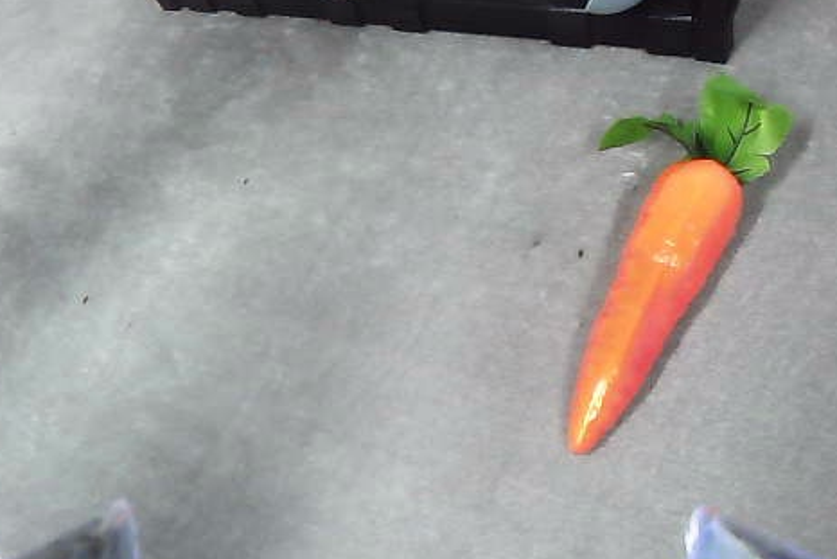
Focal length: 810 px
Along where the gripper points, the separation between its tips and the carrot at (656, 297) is 222 mm.
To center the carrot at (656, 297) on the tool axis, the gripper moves 103 mm right and 23 mm down.
